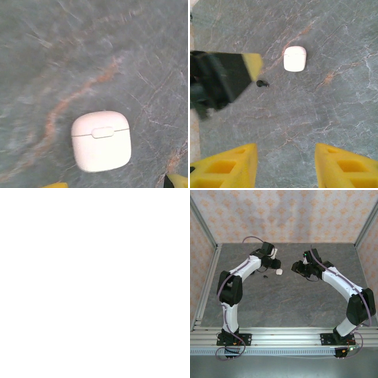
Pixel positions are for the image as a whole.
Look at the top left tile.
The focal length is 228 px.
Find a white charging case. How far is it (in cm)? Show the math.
Position in the image: (102, 141)
Opposite edges: (97, 111), (105, 170)
Size in the image = √((105 - 97)² + (170 - 111)²) = 60 px
Physical size ≈ 4.6 cm
Distance from the camera = focal length · physical size / size in the image = 228 · 4.6 / 60 = 17.5 cm
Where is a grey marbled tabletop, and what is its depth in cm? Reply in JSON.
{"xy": [0, 34], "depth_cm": 17.7}
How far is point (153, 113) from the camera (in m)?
0.204
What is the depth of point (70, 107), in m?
0.187
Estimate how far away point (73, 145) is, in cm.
16.9
